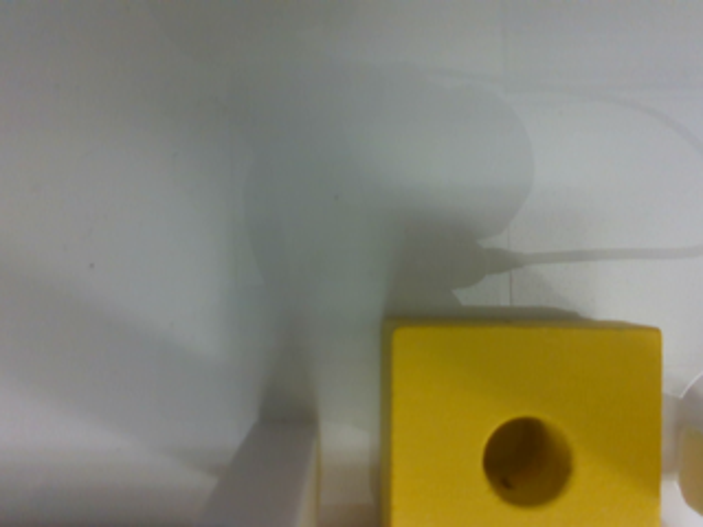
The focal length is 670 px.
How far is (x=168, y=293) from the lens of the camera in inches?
5.94

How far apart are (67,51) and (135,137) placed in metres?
0.024

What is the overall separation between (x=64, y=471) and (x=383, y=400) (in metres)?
0.073

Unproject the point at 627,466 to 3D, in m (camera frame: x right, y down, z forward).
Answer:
(0.050, 0.038, 0.124)

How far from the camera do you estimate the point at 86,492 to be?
0.151 metres

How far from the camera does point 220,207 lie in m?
0.151

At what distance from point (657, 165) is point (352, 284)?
74 millimetres

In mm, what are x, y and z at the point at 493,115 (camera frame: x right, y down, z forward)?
(32, -33, 153)

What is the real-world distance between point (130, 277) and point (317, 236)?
42 mm

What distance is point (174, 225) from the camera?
15.1 cm

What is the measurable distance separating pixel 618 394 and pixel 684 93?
74 mm

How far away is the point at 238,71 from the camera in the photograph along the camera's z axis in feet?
0.495

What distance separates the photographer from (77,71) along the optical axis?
150mm

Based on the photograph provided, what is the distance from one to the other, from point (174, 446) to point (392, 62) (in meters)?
0.099

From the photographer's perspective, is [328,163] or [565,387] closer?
[565,387]

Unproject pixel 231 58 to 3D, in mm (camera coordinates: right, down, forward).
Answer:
(-27, -45, 151)

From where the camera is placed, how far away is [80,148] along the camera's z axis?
0.150 metres

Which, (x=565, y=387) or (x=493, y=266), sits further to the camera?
(x=493, y=266)

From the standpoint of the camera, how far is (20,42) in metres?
0.149

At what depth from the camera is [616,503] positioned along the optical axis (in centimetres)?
12.5

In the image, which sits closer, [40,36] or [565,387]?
[565,387]
